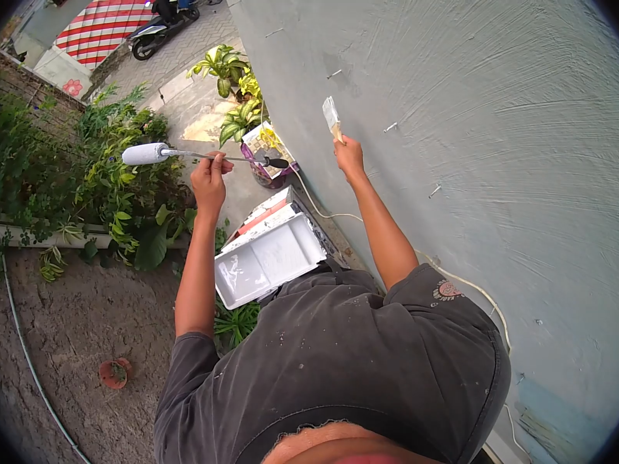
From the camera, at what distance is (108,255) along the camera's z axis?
1343mm

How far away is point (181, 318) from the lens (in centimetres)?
40.1

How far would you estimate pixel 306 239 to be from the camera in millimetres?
708

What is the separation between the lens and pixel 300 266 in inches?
26.24

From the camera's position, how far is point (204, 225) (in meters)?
0.45

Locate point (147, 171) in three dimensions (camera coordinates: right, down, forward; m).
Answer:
(-1.499, -0.557, 1.778)

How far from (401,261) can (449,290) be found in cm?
17.5

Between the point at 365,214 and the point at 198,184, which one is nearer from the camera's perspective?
the point at 198,184

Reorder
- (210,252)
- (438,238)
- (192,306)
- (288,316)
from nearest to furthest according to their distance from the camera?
(288,316), (192,306), (210,252), (438,238)

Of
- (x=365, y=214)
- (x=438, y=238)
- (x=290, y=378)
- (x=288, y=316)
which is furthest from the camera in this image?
(x=438, y=238)

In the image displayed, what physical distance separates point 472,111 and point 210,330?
1.956 feet

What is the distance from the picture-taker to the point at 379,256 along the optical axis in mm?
491

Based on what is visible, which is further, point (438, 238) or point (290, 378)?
point (438, 238)

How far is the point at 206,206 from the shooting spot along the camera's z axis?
44.4cm

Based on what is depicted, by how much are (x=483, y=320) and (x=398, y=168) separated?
48.2 cm

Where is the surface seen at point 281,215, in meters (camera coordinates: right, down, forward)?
(-0.085, -0.050, 0.716)

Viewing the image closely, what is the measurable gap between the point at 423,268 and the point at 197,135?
315.0 centimetres

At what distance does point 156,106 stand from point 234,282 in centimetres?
400.9

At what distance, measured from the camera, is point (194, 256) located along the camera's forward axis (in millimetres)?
441

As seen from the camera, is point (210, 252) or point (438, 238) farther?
point (438, 238)

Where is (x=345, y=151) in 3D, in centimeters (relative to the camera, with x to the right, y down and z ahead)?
(8.4, -18.7, 53.1)

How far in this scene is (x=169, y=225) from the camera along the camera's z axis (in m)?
2.06

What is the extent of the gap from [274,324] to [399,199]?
0.58 meters
